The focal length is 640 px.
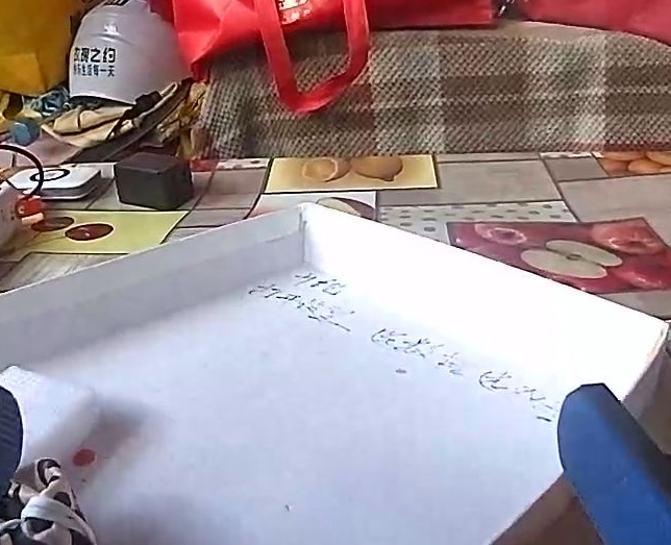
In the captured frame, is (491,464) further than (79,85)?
No

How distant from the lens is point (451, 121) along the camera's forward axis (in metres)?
0.72

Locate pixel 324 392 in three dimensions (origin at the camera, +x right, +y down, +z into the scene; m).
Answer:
(-0.005, 0.055, 0.292)

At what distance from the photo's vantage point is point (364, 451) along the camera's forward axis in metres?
0.25

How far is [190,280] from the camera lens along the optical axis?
1.210ft

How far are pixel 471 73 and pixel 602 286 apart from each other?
40.2 cm

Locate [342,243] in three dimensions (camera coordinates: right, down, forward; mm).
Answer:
(4, -18, 396)

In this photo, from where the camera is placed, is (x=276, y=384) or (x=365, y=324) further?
(x=365, y=324)

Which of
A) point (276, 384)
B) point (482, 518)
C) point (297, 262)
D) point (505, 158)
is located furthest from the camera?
point (505, 158)

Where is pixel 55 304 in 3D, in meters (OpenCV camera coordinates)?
(-0.146, 0.019, 0.316)

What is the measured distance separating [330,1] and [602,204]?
0.37 meters

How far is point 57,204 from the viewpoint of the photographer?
556 mm

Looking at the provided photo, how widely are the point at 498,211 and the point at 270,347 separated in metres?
0.25

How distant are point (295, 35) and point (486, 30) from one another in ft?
0.76

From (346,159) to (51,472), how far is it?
1.528 feet

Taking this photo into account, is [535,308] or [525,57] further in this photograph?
[525,57]

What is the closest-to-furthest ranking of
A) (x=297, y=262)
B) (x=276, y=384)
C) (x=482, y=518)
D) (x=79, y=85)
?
(x=482, y=518)
(x=276, y=384)
(x=297, y=262)
(x=79, y=85)

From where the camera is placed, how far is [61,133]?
83.1 cm

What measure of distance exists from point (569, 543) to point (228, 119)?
0.67 meters

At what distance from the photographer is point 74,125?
0.83 metres

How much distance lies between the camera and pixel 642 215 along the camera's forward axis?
0.47 m

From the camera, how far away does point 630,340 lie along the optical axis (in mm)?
265

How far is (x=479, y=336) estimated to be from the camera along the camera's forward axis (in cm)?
32.5
